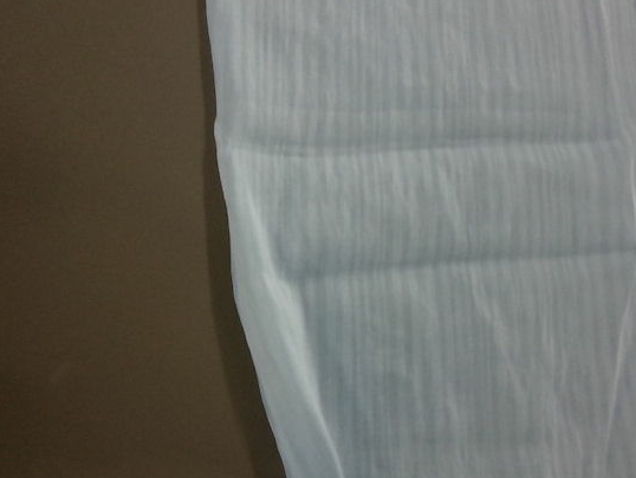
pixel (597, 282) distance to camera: 0.192 meters
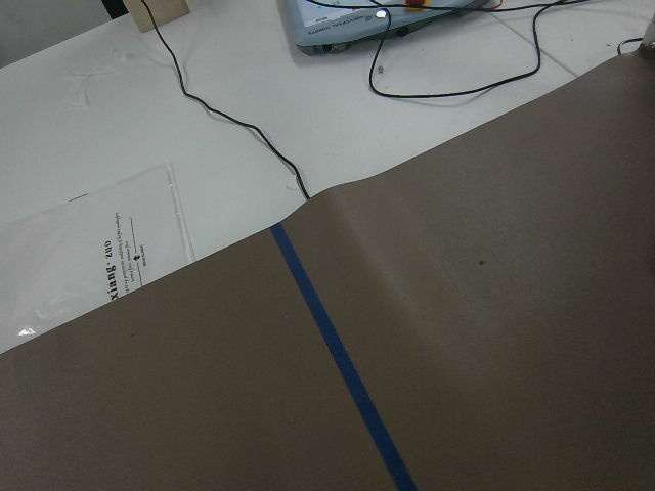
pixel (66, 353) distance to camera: 0.366 meters
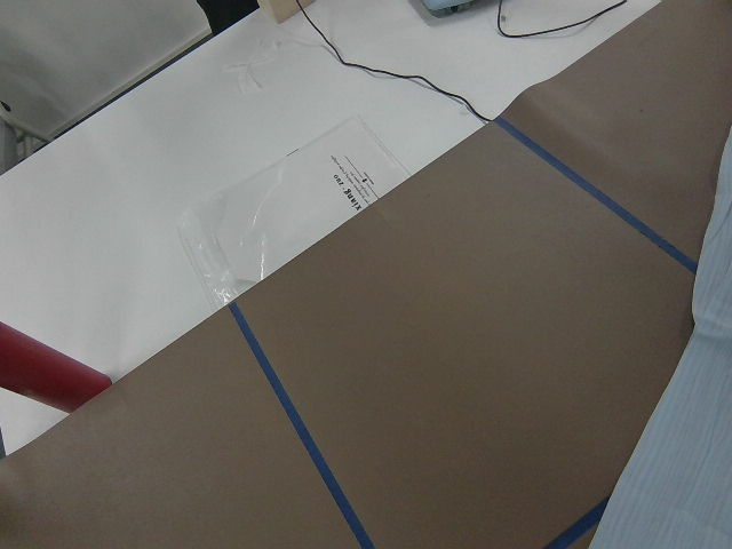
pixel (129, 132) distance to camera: 1.021 meters
